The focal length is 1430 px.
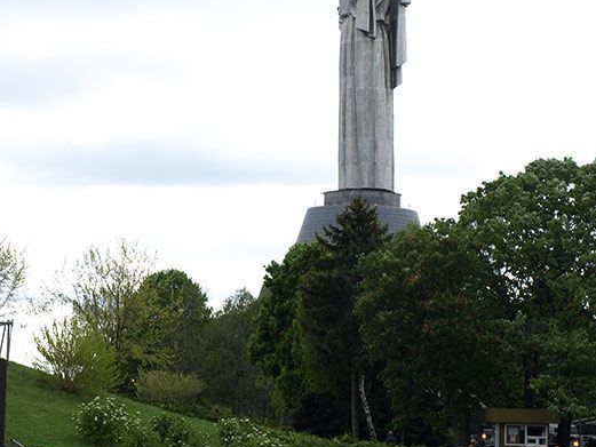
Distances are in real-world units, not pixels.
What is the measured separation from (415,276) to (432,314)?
6.31ft

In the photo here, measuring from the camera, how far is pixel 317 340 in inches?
2533

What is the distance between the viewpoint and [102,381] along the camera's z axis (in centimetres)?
5101

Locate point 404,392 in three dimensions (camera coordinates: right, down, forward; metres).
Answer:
(4.30, 6.85, 57.95)

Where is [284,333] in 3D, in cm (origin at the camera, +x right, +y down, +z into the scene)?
(-74, 594, 7736)

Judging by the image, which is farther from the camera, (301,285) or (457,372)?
(301,285)

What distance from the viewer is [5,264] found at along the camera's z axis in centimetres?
7593

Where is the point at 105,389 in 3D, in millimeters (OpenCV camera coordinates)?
(-7030, 6069, 52100)

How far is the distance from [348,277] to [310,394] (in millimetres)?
7715

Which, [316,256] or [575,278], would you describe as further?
[316,256]

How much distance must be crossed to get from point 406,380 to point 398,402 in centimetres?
132

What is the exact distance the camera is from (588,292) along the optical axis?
5475cm

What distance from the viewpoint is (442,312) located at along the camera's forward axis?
56076mm

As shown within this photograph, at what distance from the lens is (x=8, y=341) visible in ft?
113

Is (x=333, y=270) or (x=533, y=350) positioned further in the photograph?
(x=333, y=270)

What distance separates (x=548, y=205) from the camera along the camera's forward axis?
57744mm

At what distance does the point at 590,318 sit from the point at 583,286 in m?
1.48

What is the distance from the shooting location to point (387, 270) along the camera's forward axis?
2323 inches

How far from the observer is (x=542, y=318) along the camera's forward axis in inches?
2238

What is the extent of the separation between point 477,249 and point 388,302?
13.8 ft

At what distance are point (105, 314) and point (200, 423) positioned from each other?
1057 inches
